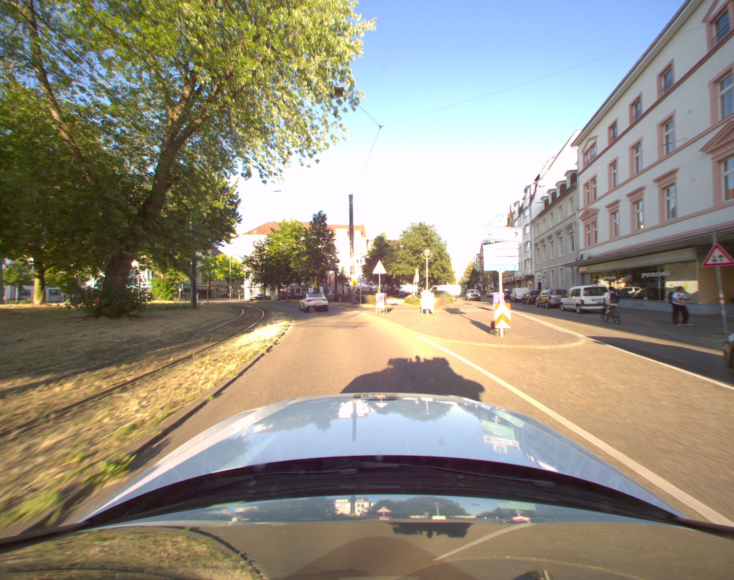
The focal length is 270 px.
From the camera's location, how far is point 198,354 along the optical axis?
7.00 meters

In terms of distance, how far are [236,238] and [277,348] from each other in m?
42.7

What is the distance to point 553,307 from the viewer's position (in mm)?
23400

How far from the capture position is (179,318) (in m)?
14.7

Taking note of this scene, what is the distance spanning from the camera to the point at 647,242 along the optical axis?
17.5 meters

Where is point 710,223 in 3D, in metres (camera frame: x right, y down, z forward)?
(16.37, -3.13, 13.31)

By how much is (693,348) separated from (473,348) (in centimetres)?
575

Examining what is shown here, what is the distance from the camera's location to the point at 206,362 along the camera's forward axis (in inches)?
248

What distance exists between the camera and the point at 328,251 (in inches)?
1482

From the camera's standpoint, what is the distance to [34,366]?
18.9 feet

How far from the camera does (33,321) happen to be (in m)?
11.2

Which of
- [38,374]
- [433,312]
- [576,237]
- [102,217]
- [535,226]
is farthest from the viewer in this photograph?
[535,226]

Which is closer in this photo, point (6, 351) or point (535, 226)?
point (6, 351)

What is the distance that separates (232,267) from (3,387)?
7709cm

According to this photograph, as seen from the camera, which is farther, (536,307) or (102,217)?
(536,307)

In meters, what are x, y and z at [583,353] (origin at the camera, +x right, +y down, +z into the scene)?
(4.94, 1.51, 6.41)

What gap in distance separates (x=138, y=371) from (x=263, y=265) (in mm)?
49306

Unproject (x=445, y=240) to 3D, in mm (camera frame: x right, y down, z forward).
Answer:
(10191, -6533, 38241)

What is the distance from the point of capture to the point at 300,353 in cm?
700

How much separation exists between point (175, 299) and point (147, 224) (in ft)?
99.0

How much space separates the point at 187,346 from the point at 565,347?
10.6 m

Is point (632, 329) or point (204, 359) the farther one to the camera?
point (632, 329)

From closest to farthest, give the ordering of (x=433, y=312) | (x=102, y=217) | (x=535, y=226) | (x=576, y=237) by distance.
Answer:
1. (x=102, y=217)
2. (x=433, y=312)
3. (x=576, y=237)
4. (x=535, y=226)
